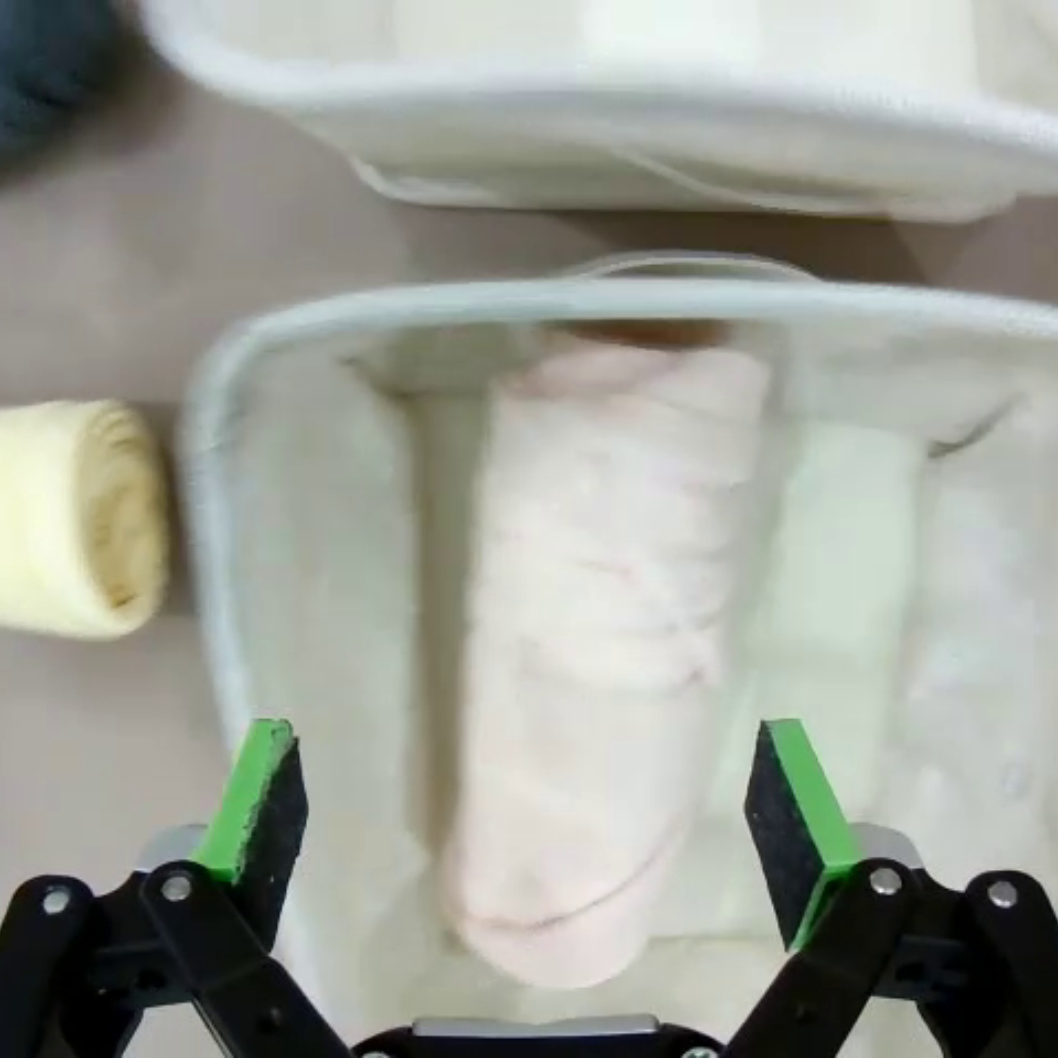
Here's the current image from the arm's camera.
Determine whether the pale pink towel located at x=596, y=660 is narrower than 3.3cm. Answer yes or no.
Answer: no
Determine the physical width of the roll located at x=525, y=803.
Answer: I'd say 7.3cm.
